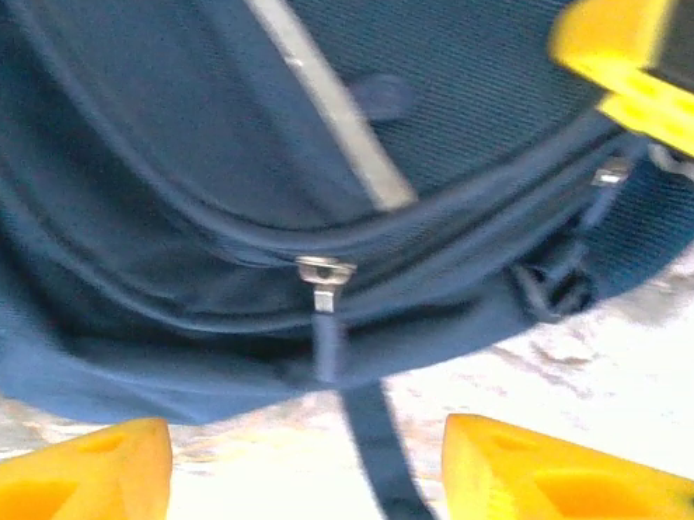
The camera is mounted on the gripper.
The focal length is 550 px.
Estimate how far the student bag at pixel [122, 114] sits to the left or right of the gripper tips.
(A) 0.045 m to the left
(B) 0.045 m to the right
A
After a 0.03 m push forward along its pointing axis, is the end effector still shy of the student bag at pixel [122, 114]?
(A) Yes
(B) No
A
Up or down, and how much, to bring the fingers in line with the student bag at pixel [122, 114] in the wrist camera picture?
(A) 0.042 m up
(B) 0.042 m down
A
